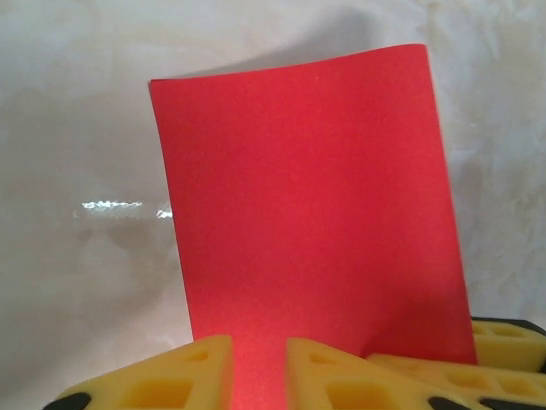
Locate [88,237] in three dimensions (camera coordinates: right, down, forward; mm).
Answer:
(-46, 8, 97)

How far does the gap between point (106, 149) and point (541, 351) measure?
0.466ft

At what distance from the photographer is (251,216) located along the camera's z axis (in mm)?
120

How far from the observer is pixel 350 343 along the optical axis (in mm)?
126

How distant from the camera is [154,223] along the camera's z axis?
0.106 meters

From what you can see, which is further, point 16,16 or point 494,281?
point 494,281

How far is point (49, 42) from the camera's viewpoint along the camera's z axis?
0.294ft

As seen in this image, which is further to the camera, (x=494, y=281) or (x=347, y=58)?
(x=494, y=281)

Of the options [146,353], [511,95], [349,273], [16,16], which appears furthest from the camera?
[511,95]

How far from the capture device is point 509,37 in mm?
203

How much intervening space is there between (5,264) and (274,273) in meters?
0.072

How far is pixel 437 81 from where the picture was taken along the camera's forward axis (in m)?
0.171

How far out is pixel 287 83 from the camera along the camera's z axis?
125mm

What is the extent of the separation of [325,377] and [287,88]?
87 millimetres

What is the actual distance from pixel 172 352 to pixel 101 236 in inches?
1.49

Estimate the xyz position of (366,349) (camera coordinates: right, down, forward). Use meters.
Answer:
(0.030, 0.046, 0.126)

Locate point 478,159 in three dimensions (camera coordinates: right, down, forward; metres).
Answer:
(0.099, -0.022, 0.192)

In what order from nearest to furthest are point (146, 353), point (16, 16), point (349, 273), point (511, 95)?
point (16, 16), point (146, 353), point (349, 273), point (511, 95)

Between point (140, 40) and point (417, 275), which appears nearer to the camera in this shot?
point (140, 40)

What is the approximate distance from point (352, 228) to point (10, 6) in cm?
10.7

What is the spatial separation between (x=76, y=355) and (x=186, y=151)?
60 mm

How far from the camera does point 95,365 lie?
0.099m

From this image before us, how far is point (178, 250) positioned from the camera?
4.33 inches
